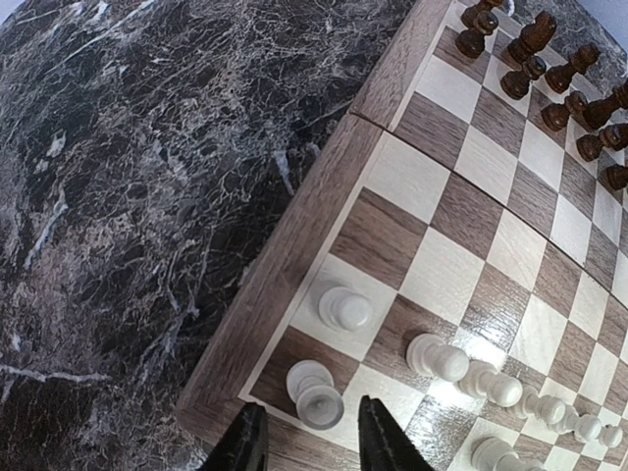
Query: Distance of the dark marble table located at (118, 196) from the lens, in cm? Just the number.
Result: 14.6
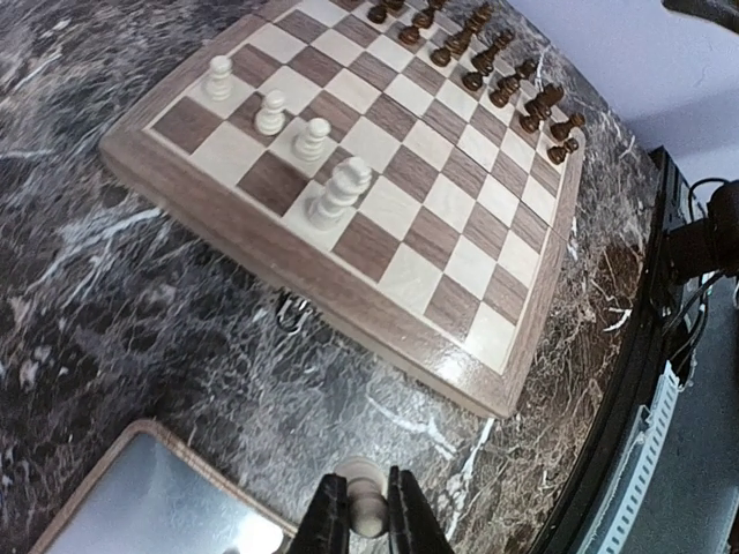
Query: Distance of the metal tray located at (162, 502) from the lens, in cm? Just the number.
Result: 16.4
